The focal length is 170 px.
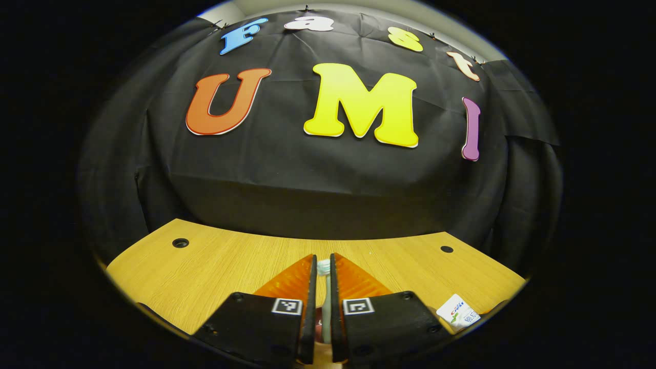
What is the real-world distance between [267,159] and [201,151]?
0.689ft

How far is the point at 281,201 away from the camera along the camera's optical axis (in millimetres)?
394

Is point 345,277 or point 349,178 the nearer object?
point 345,277

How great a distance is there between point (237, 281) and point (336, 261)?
23.1 cm

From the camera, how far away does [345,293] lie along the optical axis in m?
0.079

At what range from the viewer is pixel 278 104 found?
377 mm

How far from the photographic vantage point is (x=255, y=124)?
1.220 ft

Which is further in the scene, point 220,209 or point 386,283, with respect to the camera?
point 220,209

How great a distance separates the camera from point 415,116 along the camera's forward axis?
402 mm

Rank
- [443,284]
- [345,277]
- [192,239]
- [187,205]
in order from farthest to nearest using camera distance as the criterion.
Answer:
[187,205] > [192,239] > [443,284] > [345,277]

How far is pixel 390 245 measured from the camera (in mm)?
429

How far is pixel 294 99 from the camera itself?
38.1cm

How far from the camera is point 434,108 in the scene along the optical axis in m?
0.405

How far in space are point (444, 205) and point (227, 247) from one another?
2.227ft

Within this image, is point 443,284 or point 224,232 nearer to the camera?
point 443,284

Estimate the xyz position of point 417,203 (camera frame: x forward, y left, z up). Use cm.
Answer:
(44.7, -28.2, -5.4)

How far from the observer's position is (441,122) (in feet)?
1.351

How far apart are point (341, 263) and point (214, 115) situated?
51.6 centimetres

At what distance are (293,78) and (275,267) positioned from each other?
0.558 m

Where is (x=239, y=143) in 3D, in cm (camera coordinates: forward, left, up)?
(36.8, 22.6, 13.1)

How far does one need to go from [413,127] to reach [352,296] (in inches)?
19.48

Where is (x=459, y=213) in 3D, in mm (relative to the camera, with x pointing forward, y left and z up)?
(469, -514, -112)

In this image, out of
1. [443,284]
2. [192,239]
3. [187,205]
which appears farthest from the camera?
[187,205]
